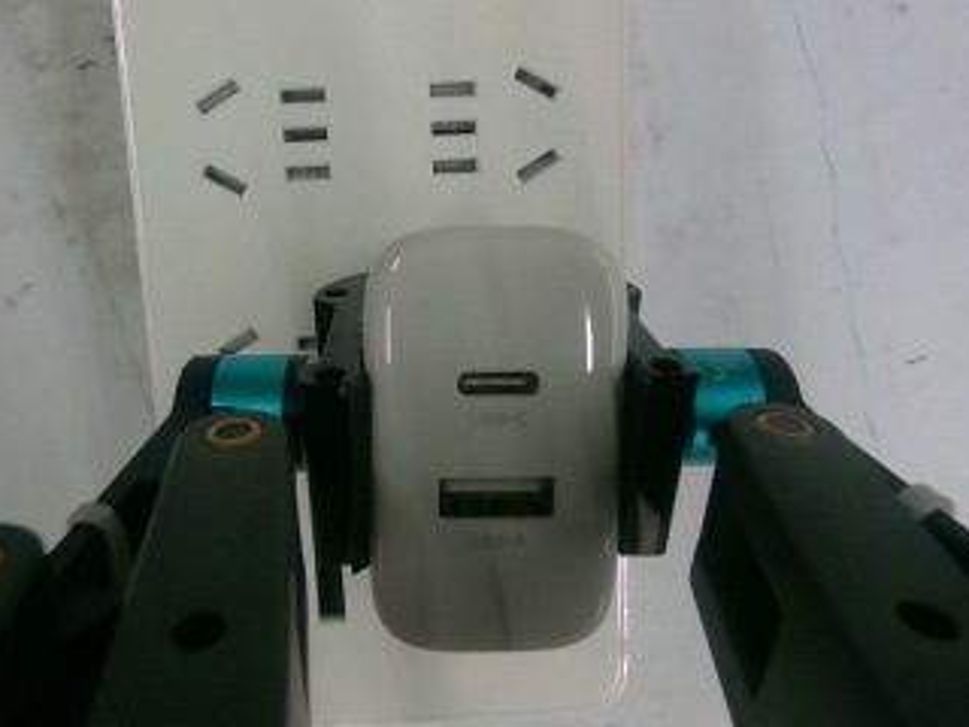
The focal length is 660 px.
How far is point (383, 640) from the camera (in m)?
0.122
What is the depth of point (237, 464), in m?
0.072
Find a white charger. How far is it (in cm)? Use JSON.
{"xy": [495, 301], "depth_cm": 9.0}
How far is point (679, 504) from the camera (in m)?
0.154
